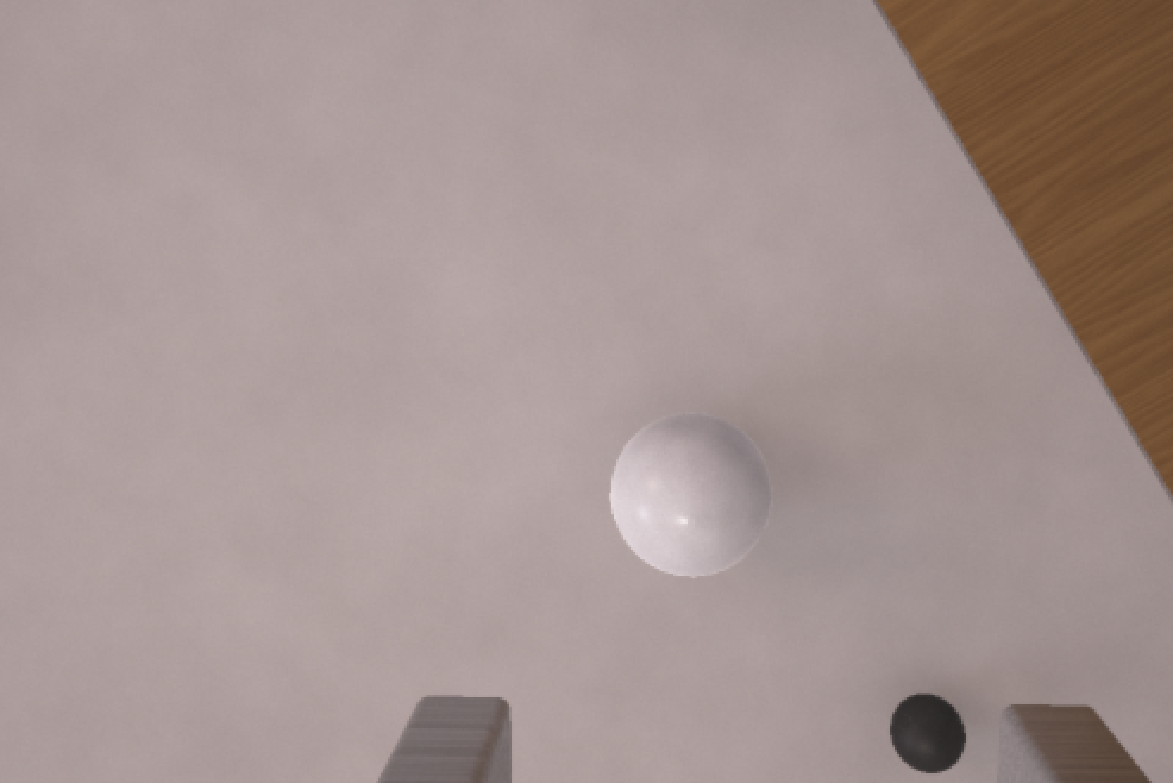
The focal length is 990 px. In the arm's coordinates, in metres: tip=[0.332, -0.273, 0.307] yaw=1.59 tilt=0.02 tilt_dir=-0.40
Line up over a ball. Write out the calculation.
Ball: pixel (691, 493)
Spot straight below the gripper: (713, 380)
Gap right in the picture ≈ -0.008 m
Gap up in the picture ≈ -0.025 m
Picture right, in the arm's axes = (cos(yaw), sin(yaw)) = (cos(1.59), sin(1.59)) = (-0.019, 1.000)
Picture up, in the arm's axes = (-sin(yaw), cos(yaw)) = (-1.000, -0.019)
Move = gap right × picture right + gap up × picture up = -0.008 × (-0.019, 1.000) + (-0.025) × (-1.000, -0.019) = (0.025, -0.008) m
New position = tip + move = (0.332, -0.273) + (0.025, -0.008) = (0.357, -0.281) m
Length of the move = √(0.025² + (-0.008)²) = 0.026 m
Lined up to begin with (within 0.02 m)? 0.026 ≥ 0.02, so no
